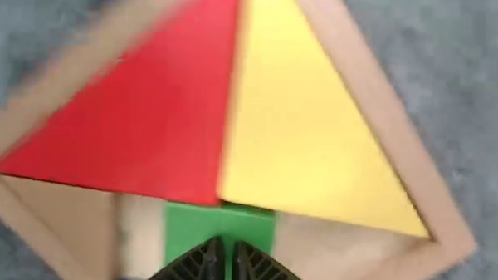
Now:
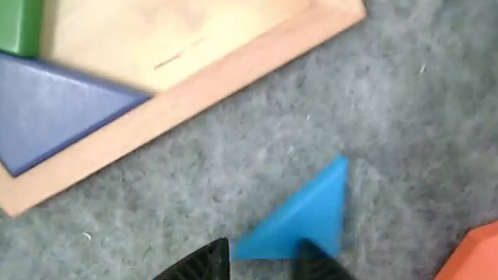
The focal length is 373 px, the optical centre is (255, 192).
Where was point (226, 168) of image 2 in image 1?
out of view
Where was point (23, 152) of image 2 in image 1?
out of view
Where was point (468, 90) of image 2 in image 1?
out of view
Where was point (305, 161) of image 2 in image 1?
out of view
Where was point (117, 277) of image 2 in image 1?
out of view
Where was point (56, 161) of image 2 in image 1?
out of view
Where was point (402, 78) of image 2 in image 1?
out of view
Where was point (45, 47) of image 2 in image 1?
hidden
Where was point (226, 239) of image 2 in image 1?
on the gripper
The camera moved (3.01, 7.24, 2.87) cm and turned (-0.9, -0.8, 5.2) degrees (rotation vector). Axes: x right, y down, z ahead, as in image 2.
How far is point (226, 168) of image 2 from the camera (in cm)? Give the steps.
Same point in image 1: out of view, so can't triangulate
Depth by eye ~ 12.3 cm
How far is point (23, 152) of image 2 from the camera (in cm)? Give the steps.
Same point in image 1: out of view, so can't triangulate
Depth by eye ~ 11.0 cm
